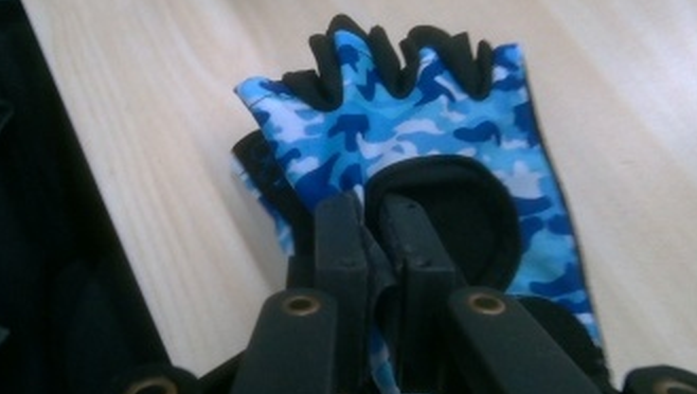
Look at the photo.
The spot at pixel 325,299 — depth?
Around 7.0 centimeters.

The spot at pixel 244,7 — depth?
Around 18.3 centimeters.

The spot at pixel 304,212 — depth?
Around 11.1 centimeters.

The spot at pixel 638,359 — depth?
Around 15.5 centimeters.

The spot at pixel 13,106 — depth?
Around 25.2 centimeters.

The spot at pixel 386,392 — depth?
Around 9.4 centimeters.

